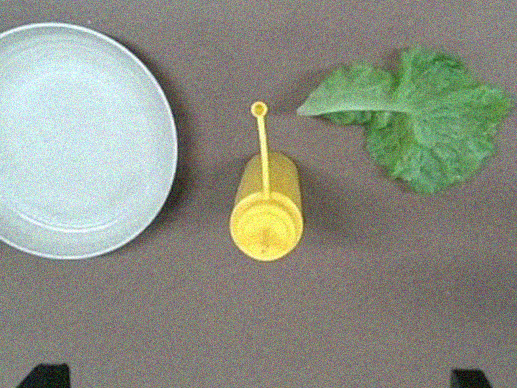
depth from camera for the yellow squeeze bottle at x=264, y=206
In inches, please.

16.4in

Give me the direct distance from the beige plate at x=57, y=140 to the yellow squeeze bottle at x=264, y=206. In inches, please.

9.3in

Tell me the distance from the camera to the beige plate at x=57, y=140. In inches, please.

22.2in

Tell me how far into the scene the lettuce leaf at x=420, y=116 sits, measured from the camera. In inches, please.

20.4in

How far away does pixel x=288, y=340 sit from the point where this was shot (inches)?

23.6in

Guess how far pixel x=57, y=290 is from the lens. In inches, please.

23.9in

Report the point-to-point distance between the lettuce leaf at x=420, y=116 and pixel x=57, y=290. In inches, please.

14.1in

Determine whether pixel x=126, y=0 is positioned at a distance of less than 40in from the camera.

yes

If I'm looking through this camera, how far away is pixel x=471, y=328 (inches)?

22.9in

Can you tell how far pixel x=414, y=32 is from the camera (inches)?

20.5in

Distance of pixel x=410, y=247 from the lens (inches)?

22.4in

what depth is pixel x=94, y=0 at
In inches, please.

21.1in

